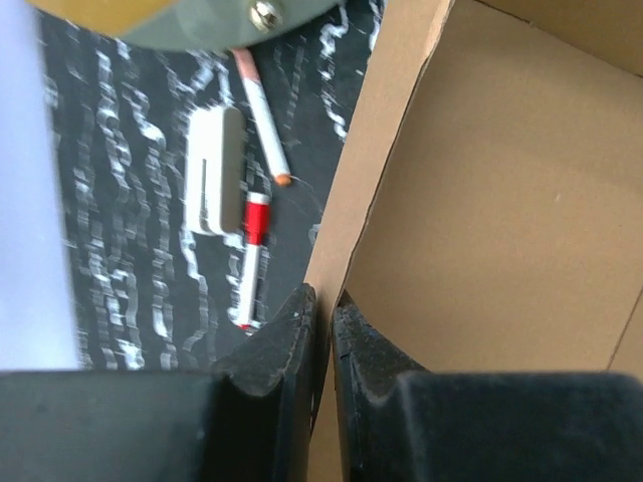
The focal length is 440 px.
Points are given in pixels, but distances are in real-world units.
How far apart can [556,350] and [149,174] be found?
0.38 metres

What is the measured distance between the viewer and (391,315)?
0.19m

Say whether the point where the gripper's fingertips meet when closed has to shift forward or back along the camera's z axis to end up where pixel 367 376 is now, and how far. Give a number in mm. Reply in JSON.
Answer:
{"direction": "back", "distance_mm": 74}

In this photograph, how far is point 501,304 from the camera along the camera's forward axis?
0.654ft

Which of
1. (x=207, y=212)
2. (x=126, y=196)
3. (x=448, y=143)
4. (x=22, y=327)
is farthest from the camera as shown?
(x=22, y=327)

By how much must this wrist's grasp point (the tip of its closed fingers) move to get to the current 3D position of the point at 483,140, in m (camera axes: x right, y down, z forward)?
(0.069, -0.062, 0.035)

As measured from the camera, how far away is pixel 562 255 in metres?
0.20

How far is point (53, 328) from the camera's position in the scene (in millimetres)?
511

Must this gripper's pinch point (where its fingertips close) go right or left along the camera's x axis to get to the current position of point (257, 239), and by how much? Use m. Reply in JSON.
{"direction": "left", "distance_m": 0.052}

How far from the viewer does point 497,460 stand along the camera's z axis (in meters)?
0.03

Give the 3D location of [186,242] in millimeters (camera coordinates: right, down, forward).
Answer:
(-125, 1, 406)

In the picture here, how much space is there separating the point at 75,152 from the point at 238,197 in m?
0.27

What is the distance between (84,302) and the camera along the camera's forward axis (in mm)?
495

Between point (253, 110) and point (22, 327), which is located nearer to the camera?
point (253, 110)

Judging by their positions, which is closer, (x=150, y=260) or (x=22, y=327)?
(x=150, y=260)

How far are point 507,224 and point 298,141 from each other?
0.629 feet

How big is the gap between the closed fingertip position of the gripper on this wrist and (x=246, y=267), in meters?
0.22

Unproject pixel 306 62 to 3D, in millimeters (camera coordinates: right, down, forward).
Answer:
(-11, -138, 336)

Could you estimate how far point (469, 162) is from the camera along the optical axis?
0.18 metres

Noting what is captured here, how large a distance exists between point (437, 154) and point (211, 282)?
26.5cm

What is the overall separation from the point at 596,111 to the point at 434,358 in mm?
132

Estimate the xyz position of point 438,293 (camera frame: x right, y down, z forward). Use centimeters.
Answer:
(5.2, 2.3, 19.3)

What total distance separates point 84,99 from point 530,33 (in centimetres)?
48.1

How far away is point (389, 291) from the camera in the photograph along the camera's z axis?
7.41 inches

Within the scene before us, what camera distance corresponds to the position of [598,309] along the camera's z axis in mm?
209

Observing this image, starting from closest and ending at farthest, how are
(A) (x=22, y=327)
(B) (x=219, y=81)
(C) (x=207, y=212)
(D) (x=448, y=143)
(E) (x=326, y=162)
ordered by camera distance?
1. (D) (x=448, y=143)
2. (E) (x=326, y=162)
3. (C) (x=207, y=212)
4. (B) (x=219, y=81)
5. (A) (x=22, y=327)

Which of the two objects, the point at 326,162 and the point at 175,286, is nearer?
the point at 326,162
